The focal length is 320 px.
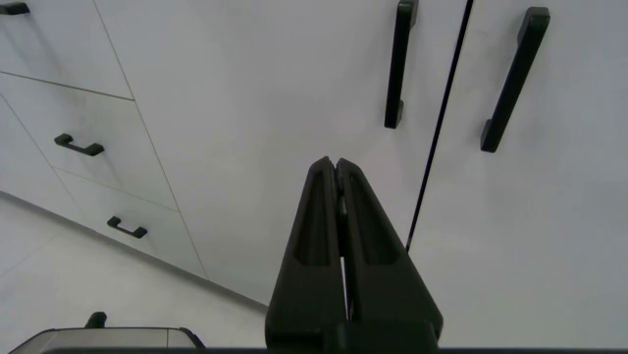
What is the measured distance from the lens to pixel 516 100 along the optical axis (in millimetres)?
218

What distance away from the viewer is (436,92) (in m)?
0.259

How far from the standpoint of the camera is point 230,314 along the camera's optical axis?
0.745 m

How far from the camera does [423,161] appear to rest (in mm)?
301

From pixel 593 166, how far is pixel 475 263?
153mm

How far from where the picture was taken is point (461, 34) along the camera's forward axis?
0.752ft

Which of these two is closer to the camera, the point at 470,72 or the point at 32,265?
the point at 470,72

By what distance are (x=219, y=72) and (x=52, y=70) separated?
32.7 cm

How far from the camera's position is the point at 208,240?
595mm

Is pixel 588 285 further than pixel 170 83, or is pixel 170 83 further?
pixel 170 83

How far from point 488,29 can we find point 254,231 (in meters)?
0.403

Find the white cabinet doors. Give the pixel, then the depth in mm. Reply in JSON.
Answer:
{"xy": [245, 119], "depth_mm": 368}

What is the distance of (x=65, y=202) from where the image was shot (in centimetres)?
80.3

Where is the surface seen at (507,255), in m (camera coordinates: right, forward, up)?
(0.205, 0.326, -0.079)

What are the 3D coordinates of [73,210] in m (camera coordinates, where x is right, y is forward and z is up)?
(-0.608, 0.819, -0.083)

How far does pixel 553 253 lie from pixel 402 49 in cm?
24.7

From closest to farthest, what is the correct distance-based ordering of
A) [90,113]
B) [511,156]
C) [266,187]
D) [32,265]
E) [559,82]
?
[559,82] → [511,156] → [266,187] → [90,113] → [32,265]

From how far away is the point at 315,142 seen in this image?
13.54 inches
